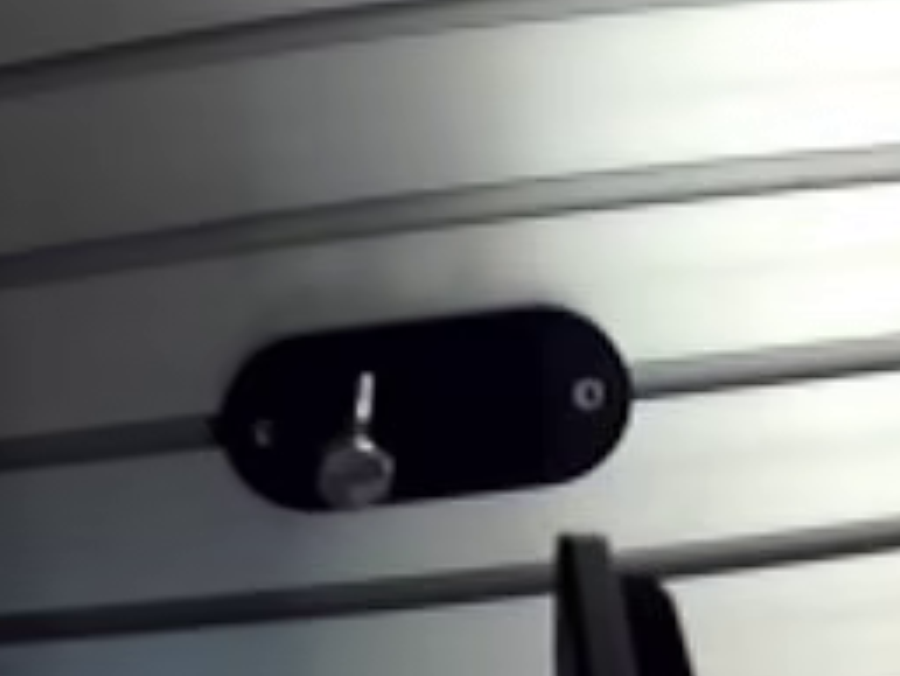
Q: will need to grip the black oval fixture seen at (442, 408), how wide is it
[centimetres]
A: approx. 4.4 centimetres
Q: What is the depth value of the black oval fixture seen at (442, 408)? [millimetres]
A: approx. 331 millimetres
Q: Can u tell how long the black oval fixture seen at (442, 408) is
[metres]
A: approx. 0.104 metres
